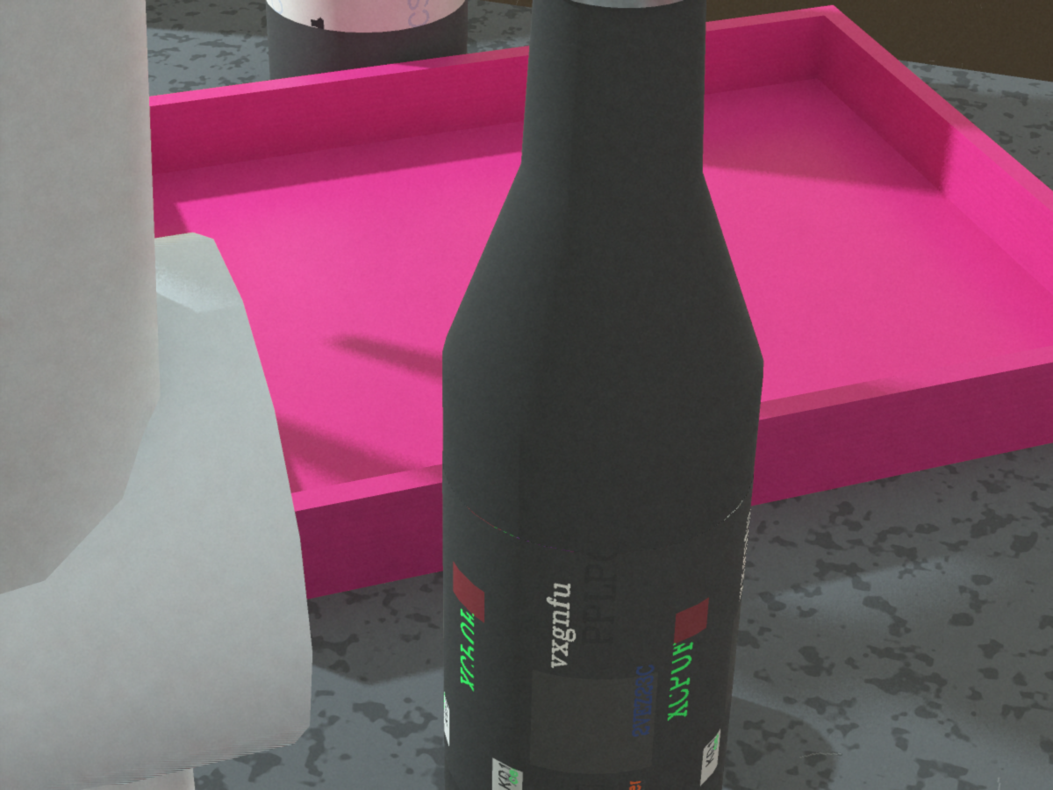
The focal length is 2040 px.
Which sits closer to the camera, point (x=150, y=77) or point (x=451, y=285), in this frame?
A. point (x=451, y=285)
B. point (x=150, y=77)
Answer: A
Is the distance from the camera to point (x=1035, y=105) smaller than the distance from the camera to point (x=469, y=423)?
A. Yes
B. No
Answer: B
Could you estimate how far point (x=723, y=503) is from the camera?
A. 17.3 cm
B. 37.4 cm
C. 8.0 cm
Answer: B
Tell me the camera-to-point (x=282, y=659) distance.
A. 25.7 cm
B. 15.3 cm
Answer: A
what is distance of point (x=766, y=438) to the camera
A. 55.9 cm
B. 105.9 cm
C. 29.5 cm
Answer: A
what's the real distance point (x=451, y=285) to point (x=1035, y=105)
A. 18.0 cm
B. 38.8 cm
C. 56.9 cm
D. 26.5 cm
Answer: D
